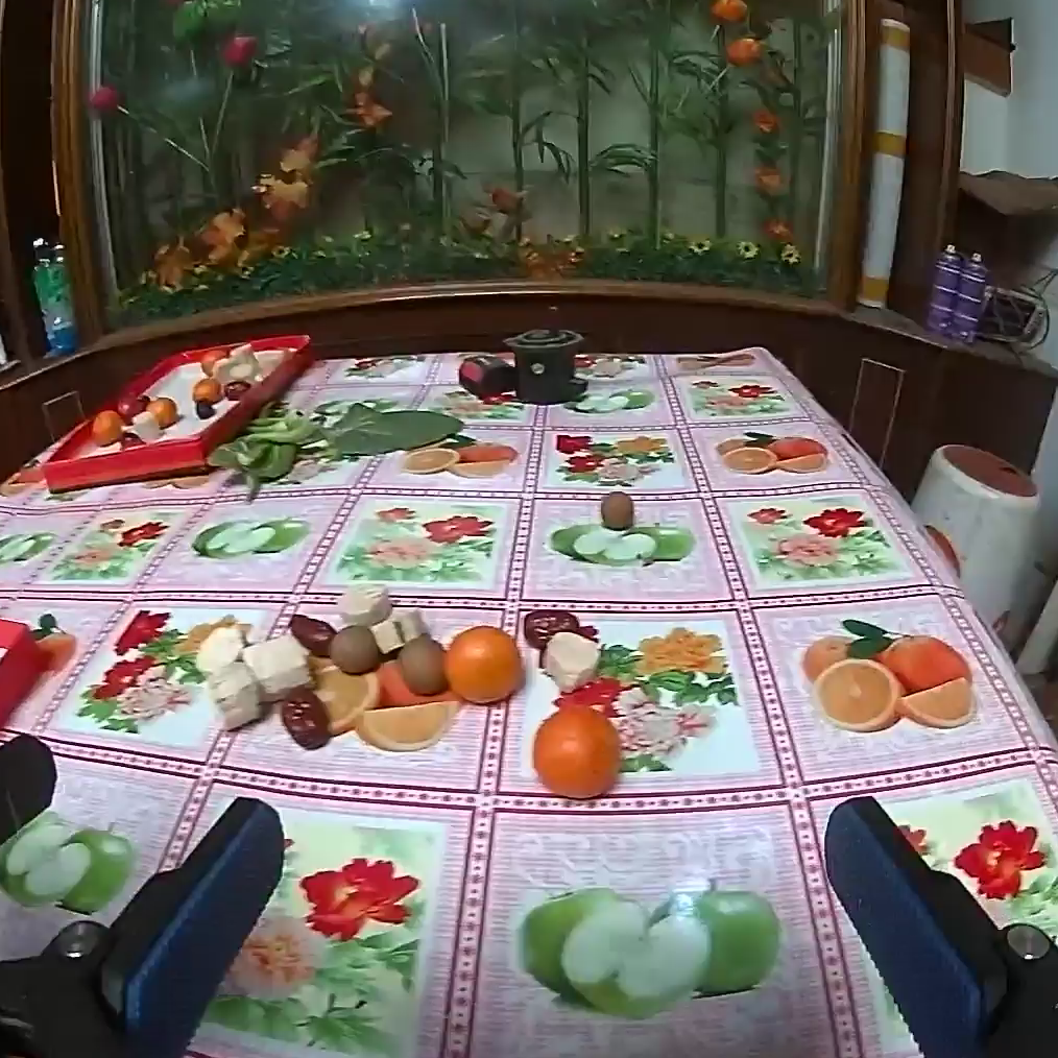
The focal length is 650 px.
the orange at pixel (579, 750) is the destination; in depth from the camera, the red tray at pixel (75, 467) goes closer
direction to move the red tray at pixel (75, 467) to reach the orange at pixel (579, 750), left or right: right
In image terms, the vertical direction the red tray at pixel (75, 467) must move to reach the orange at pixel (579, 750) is down.
